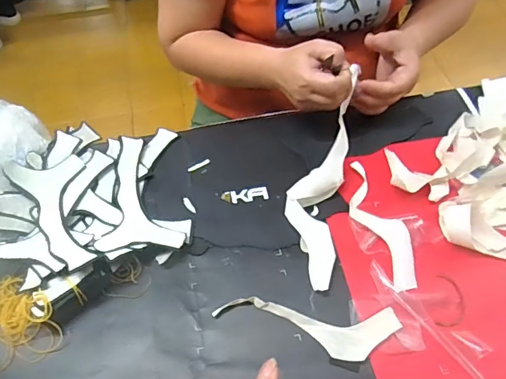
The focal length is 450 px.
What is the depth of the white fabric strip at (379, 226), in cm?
49.3
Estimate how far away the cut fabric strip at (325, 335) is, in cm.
43.6
